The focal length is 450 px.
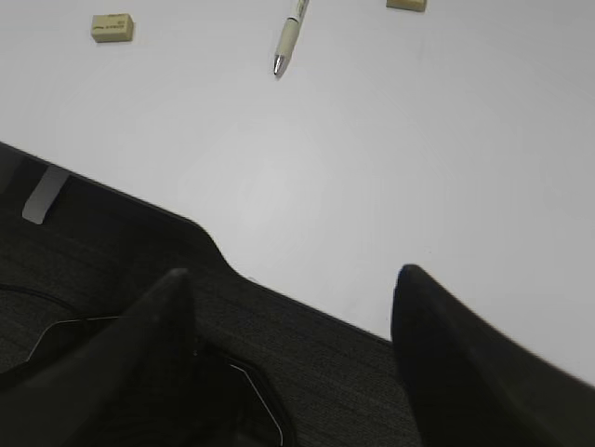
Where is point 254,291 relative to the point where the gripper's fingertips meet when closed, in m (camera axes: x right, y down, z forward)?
(-0.097, 0.162, 0.876)

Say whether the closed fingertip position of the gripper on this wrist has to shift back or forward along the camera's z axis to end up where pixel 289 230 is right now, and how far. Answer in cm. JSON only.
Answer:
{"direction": "forward", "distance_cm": 21.6}

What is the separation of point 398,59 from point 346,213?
0.145 metres

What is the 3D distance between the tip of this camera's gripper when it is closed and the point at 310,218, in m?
0.219

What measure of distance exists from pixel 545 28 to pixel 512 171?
0.140m

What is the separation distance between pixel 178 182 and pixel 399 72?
0.201m

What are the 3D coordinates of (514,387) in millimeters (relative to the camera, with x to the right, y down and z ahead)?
(32, 27, 69)

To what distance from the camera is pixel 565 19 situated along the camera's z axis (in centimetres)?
38.9

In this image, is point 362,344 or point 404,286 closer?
point 404,286

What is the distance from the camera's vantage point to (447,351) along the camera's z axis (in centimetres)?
8.5

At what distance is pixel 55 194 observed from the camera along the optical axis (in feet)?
3.543

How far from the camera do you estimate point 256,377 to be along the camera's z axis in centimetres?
89.6

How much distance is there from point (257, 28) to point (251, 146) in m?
0.116

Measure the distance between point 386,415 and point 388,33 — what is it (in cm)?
76.6

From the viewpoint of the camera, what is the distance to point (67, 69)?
399mm

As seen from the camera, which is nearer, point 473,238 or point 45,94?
point 473,238

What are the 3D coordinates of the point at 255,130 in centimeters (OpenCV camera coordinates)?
(-3.6, -6.1, 36.8)

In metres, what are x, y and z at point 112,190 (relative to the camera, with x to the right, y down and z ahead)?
(-0.147, -0.012, 0.362)

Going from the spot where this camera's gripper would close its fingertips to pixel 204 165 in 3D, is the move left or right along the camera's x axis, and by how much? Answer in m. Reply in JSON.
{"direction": "left", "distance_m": 0.073}

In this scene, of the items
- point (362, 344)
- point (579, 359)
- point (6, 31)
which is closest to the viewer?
point (579, 359)

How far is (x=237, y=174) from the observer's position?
35.5 cm

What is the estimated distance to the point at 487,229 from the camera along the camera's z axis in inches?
12.94

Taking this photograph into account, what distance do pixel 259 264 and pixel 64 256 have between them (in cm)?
87.4

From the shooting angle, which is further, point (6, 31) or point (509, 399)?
point (6, 31)

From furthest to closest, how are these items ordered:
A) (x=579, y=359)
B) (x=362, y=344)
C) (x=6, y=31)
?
1. (x=362, y=344)
2. (x=6, y=31)
3. (x=579, y=359)

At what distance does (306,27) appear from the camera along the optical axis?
15.80 inches

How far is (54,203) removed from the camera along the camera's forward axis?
1.086 m
